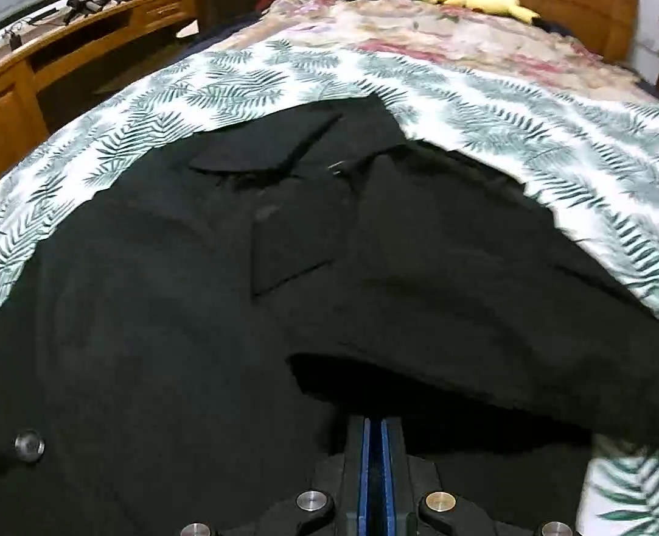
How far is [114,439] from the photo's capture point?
6.46 inches

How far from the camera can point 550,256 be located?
22.7 centimetres

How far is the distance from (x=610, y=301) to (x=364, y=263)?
0.165 meters

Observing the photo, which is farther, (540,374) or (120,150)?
(120,150)

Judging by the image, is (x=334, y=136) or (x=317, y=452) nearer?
(x=317, y=452)

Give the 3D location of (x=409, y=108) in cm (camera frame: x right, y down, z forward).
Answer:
(10.0, -21.6, 46.4)

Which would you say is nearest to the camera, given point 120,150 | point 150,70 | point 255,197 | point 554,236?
point 554,236

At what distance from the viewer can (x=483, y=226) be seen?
0.258 m

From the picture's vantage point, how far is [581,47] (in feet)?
3.199

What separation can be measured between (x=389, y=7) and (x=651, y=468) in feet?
4.671

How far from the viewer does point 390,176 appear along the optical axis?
30.3 centimetres

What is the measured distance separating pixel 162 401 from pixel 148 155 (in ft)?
1.007

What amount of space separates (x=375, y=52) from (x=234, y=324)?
2.379 ft

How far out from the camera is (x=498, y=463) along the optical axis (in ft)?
0.500

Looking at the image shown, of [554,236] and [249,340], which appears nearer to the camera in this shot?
[249,340]

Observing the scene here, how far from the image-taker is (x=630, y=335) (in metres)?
0.175

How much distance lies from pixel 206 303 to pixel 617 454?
0.878 ft

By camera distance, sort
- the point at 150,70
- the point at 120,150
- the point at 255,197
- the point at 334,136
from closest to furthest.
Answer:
the point at 255,197, the point at 334,136, the point at 120,150, the point at 150,70

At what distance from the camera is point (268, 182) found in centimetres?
32.4

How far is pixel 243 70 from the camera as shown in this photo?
2.092ft

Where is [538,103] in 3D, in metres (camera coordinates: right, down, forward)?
(0.328, -0.287, 0.509)

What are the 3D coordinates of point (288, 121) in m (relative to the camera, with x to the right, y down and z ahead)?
(-0.048, -0.164, 0.397)

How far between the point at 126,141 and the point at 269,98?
213mm
